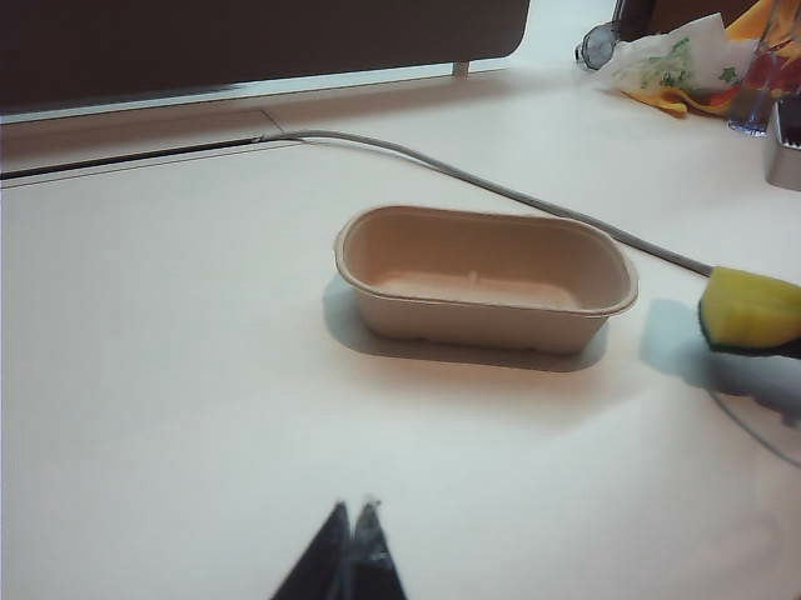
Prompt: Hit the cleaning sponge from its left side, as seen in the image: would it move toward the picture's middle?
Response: no

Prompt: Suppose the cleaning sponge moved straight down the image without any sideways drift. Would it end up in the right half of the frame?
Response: yes

